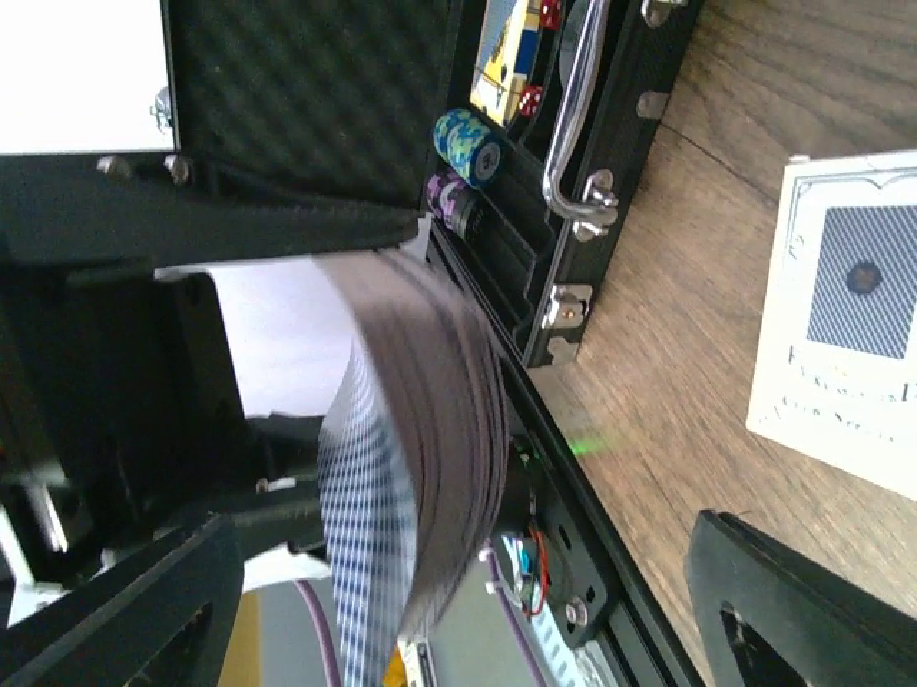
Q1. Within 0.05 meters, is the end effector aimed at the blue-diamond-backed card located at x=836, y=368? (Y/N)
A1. N

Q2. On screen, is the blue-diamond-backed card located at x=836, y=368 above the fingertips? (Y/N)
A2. Y

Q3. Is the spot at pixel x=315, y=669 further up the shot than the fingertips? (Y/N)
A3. N

